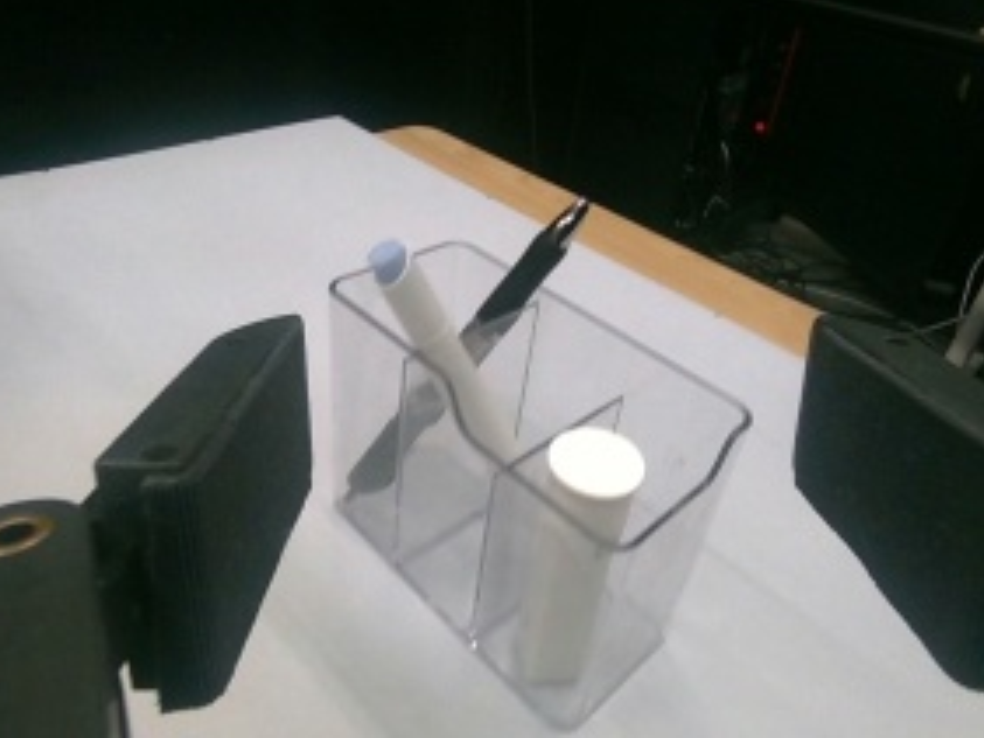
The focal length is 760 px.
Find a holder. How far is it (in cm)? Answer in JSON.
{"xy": [453, 505], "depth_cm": 23.3}
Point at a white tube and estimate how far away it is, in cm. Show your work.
Pixel: (593, 456)
Edges: (556, 678), (602, 431)
Size in the image = sqrt((602 - 556)**2 + (678 - 431)**2) = 251 px
Real size ~ 7.3 cm
Distance from the camera = focal length * real size / size in the image = 760 * 7.3 / 251 = 22.1 cm
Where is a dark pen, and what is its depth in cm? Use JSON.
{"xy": [372, 473], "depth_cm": 26.6}
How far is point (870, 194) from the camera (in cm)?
187.6
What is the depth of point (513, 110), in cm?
159.7
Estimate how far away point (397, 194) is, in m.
0.565
